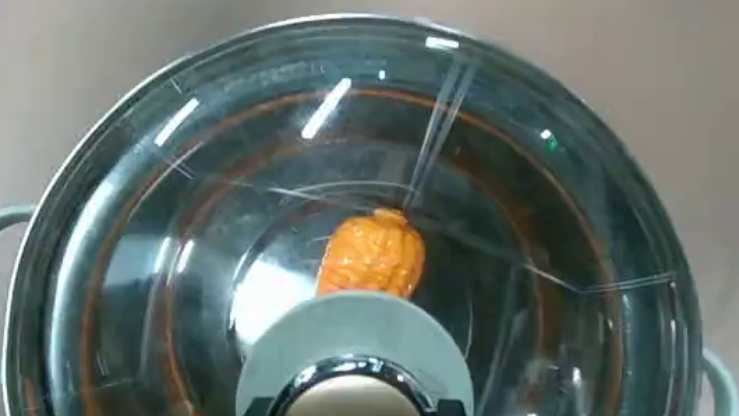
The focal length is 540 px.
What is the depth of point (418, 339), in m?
0.150
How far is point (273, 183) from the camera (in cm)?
22.8
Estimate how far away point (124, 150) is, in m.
0.184
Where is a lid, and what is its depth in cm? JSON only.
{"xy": [180, 231], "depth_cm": 21.7}
